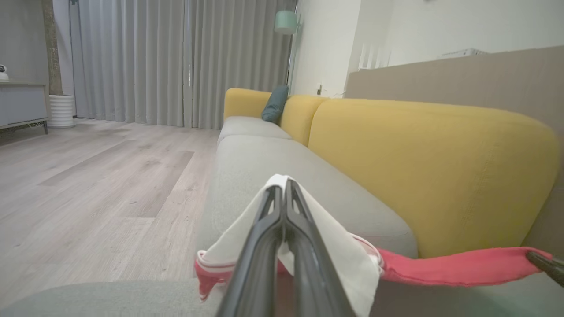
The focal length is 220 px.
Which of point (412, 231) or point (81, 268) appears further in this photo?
point (81, 268)

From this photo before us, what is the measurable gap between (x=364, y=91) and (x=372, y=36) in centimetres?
55.0

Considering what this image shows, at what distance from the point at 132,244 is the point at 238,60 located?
10.316 ft

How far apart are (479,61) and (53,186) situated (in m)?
2.134

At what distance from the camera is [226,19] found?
308.1 cm

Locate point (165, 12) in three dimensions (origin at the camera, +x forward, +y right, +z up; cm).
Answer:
(289.0, -161.6, 216.7)

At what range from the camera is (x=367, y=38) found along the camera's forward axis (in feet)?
5.383

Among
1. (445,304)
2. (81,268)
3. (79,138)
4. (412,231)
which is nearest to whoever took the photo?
(445,304)

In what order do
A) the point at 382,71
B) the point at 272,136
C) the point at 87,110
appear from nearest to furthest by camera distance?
1. the point at 382,71
2. the point at 272,136
3. the point at 87,110

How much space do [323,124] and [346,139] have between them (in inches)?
11.94

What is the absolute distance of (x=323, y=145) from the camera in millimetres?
1317

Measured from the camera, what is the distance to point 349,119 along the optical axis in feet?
3.468

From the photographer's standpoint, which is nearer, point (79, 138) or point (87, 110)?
point (79, 138)

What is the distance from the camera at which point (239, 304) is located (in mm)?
52

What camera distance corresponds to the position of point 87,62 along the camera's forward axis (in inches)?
113.39

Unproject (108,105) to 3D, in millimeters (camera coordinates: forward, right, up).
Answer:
(3117, -2580, 926)

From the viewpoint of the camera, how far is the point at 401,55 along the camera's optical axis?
4.965ft

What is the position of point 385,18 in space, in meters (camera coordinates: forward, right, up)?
(1.617, 0.798, 1.158)

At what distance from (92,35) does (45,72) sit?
978 mm

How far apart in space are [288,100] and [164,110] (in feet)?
7.150

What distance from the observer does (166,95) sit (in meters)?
3.229

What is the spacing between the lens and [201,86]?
3301 millimetres

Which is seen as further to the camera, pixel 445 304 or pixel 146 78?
pixel 146 78
